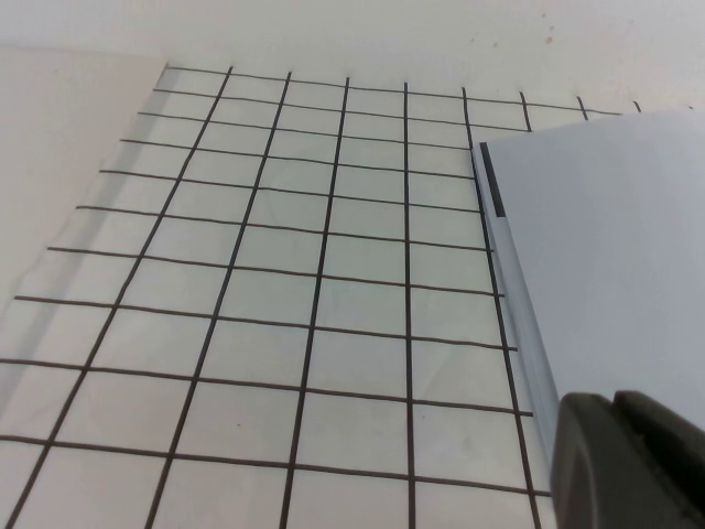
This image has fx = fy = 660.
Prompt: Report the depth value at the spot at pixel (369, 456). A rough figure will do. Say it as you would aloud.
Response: two hundred seventy-eight millimetres

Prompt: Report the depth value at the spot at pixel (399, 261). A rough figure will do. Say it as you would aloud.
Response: three hundred seventy-two millimetres

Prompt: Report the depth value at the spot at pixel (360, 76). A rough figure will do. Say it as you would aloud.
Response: five hundred forty-one millimetres

